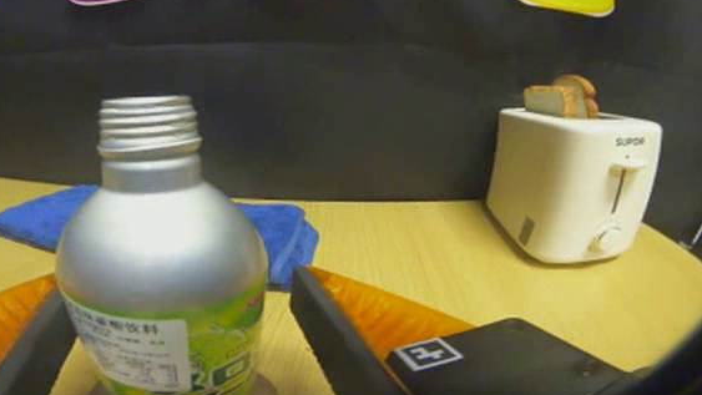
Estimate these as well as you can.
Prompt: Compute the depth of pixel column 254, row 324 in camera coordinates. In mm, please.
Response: 128 millimetres

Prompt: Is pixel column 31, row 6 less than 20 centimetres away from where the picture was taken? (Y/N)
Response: N

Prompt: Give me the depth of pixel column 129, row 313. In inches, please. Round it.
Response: 4 inches

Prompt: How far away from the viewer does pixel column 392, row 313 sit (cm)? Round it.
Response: 13 centimetres

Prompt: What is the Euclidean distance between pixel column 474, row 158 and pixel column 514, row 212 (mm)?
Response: 118 millimetres

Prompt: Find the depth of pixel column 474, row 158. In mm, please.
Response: 497 millimetres

